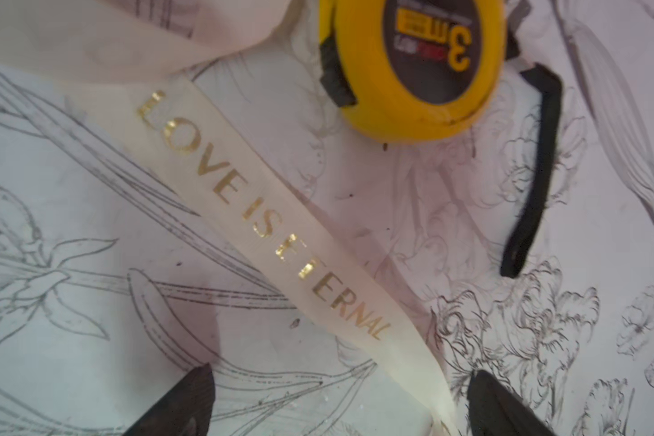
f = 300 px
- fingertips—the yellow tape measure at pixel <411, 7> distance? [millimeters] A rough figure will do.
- 105 mm
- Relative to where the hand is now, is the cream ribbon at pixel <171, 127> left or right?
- Left
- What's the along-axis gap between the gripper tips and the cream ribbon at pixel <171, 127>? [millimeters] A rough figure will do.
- 27 mm
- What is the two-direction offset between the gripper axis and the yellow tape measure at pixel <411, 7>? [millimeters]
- Right by 21 mm; up by 97 mm
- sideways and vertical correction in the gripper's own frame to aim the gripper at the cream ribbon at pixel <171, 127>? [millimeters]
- Left by 46 mm; up by 70 mm
